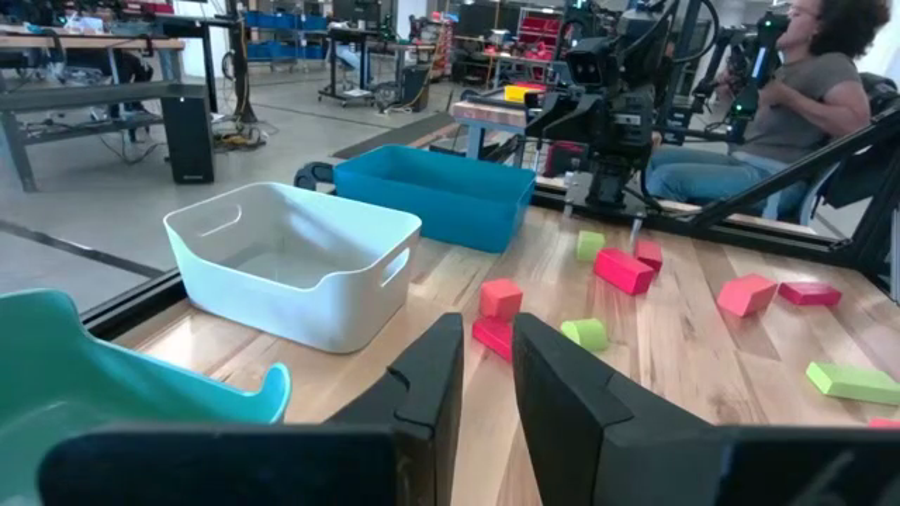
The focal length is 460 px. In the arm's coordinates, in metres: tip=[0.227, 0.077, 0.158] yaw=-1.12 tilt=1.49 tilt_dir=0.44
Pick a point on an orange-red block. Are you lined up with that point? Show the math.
Orange-red block: at (620, 269)
Where the gripper would land if lowered straight down: below the picture
Offset right in the picture ≈ 0.193 m
Offset up in the picture ≈ 0.370 m
Picture right, in the arm's axes = (cos(yaw), sin(yaw)) = (cos(-1.12), sin(-1.12)) = (0.436, -0.900)
Picture up, in the arm's axes = (-sin(yaw), cos(yaw)) = (0.900, 0.436)
Move = offset right · picture right + offset up · picture up = 0.193 · (0.436, -0.900) + 0.370 · (0.900, 0.436) = (0.417, -0.012) m
Goal = tip + move = (0.227, 0.077) + (0.417, -0.012) = (0.644, 0.065) m
Length of the move = √(0.417² + (-0.012)²) = 0.417 m
Lined up (within 0.02 m)? 0.417 ≥ 0.02, so no
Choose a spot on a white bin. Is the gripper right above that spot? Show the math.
White bin: at (296, 255)
Where the gripper would land if lowered straight down: below the picture
Offset right in the picture ≈ -0.169 m
Offset up in the picture ≈ 0.361 m
Picture right, in the arm's axes = (cos(yaw), sin(yaw)) = (cos(-1.12), sin(-1.12)) = (0.436, -0.900)
Picture up, in the arm's axes = (-sin(yaw), cos(yaw)) = (0.900, 0.436)
Move = offset right · picture right + offset up · picture up = -0.169 · (0.436, -0.900) + 0.361 · (0.900, 0.436) = (0.251, 0.309) m
Goal = tip + move = (0.227, 0.077) + (0.251, 0.309) = (0.478, 0.386) m
Length of the move = √(0.251² + 0.309²) = 0.398 m
Lined up (within 0.02 m)? 0.398 ≥ 0.02, so no
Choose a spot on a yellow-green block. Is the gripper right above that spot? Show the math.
Yellow-green block: at (845, 381)
Where the gripper would land if lowered straight down: below the picture
Offset right in the picture ≈ 0.338 m
Offset up in the picture ≈ 0.211 m
Picture right, in the arm's axes = (cos(yaw), sin(yaw)) = (cos(-1.12), sin(-1.12)) = (0.436, -0.900)
Picture up, in the arm's axes = (-sin(yaw), cos(yaw)) = (0.900, 0.436)
Move = offset right · picture right + offset up · picture up = 0.338 · (0.436, -0.900) + 0.211 · (0.900, 0.436) = (0.337, -0.212) m
Goal = tip + move = (0.227, 0.077) + (0.337, -0.212) = (0.564, -0.135) m
Length of the move = √(0.337² + (-0.212)²) = 0.398 m
Lined up (within 0.02 m)? 0.398 ≥ 0.02, so no
